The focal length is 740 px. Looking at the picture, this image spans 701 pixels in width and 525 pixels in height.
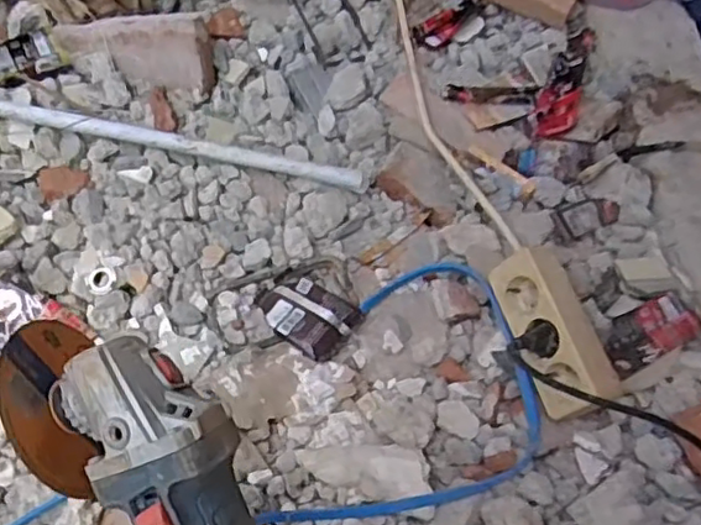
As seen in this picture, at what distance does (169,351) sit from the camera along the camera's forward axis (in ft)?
2.209

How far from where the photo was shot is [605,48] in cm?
101.8

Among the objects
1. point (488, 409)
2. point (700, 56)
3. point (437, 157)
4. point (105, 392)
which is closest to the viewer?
point (105, 392)

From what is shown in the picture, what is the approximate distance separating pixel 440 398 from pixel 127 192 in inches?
15.48

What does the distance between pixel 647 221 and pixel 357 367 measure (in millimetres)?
380

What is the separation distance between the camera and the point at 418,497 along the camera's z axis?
2.075 ft

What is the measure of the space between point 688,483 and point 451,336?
245 mm

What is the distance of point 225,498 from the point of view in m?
0.366

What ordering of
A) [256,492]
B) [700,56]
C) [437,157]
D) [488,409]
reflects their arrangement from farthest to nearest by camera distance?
[700,56]
[437,157]
[488,409]
[256,492]

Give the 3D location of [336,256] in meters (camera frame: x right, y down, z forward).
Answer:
(-0.016, -0.004, 0.783)

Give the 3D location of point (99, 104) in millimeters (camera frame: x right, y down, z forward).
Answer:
(-289, -179, 849)

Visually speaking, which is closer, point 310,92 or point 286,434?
point 286,434

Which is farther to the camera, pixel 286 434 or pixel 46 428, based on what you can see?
pixel 286 434

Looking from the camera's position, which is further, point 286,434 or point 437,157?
point 437,157

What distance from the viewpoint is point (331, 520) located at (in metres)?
0.618

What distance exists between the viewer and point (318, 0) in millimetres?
1021

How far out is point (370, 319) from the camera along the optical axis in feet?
2.439

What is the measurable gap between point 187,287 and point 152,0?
43.4cm

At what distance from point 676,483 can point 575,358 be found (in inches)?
5.68

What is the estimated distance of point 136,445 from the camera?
0.347 metres

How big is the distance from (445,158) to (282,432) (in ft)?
1.226

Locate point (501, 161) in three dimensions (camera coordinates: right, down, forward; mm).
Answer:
(168, -112, 886)

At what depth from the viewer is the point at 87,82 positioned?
878 millimetres
